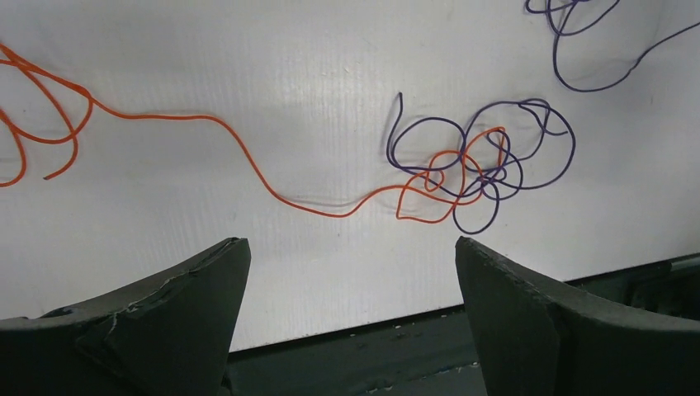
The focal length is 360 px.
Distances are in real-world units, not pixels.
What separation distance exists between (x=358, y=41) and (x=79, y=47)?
15.0cm

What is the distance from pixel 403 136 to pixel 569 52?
147 mm

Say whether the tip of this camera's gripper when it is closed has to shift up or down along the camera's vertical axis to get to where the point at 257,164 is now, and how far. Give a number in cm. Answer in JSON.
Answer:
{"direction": "up", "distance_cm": 4.2}

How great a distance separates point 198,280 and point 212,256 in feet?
0.052

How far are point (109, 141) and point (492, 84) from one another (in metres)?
0.249

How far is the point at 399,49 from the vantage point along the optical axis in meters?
0.230

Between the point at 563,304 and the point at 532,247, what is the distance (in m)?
0.267

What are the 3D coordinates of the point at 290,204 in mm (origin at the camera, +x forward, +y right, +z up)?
(239, -43, -2)

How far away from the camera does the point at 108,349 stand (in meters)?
0.066

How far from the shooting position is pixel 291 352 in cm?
27.9

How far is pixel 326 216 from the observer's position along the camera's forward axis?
9.88 inches

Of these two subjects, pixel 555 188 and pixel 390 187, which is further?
pixel 555 188

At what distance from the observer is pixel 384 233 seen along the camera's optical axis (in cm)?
26.9

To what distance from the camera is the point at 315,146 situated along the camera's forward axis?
0.233 m

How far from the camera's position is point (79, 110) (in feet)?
0.622

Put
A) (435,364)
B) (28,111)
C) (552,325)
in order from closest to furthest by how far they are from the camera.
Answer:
(552,325) → (28,111) → (435,364)

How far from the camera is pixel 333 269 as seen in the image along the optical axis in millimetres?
266

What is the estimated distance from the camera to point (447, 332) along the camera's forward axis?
0.323 metres

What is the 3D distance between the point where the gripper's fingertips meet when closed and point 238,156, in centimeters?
11.1

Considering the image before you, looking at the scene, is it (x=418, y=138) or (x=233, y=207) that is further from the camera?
(x=418, y=138)

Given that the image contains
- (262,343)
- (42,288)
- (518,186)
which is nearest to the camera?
(42,288)

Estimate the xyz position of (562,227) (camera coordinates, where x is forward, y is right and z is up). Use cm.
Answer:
(32.2, 18.8, -2.3)

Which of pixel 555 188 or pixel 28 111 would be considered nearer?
pixel 28 111

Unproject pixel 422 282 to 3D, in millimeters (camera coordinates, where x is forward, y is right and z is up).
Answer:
(294, 55, -67)

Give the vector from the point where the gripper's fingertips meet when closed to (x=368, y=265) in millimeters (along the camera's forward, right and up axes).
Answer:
(124, 12, -30)

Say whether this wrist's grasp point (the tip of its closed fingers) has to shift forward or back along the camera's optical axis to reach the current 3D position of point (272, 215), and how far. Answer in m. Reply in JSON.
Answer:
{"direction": "forward", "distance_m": 0.090}

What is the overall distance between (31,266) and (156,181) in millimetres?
87
